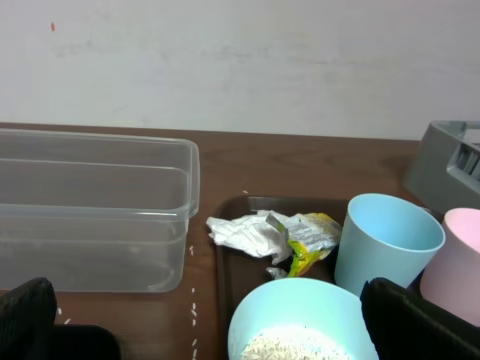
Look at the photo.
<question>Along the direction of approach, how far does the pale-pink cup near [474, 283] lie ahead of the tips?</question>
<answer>About 121mm.</answer>
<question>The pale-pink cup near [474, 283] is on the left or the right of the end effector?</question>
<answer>Right.</answer>
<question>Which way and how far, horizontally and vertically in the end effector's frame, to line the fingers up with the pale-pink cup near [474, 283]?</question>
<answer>Right 208mm, then down 112mm.</answer>
